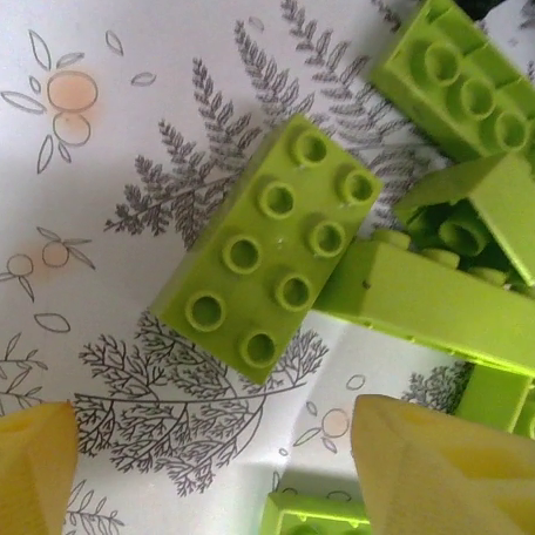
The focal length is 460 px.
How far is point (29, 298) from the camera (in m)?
0.117
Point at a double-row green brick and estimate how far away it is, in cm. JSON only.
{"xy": [265, 254], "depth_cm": 11.3}
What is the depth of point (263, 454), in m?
0.132
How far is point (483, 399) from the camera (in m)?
0.139
